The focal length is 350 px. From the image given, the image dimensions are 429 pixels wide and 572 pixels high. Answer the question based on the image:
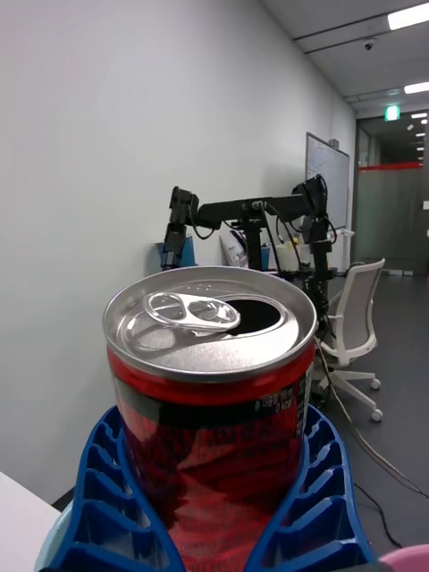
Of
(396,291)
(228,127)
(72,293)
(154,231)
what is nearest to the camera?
(72,293)

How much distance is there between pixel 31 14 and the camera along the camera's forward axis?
1233mm

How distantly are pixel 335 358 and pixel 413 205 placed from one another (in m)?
4.98

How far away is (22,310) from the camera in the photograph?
1296mm

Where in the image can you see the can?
(213, 393)

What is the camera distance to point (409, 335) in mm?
3374

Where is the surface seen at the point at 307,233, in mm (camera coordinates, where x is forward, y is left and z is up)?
(795, -217, 125)

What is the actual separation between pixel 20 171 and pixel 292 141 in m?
2.91

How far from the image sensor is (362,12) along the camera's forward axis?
3.07 meters

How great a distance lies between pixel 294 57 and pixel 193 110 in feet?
6.50

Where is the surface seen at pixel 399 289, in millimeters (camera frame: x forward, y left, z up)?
(5162, -2796, -6)

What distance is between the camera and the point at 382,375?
2.61m

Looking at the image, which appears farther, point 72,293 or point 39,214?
point 72,293

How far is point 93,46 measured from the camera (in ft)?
4.77

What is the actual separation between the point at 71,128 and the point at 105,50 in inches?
16.27

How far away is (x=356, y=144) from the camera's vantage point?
245.67 inches

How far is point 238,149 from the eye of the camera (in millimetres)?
2567

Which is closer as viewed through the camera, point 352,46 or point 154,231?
point 154,231
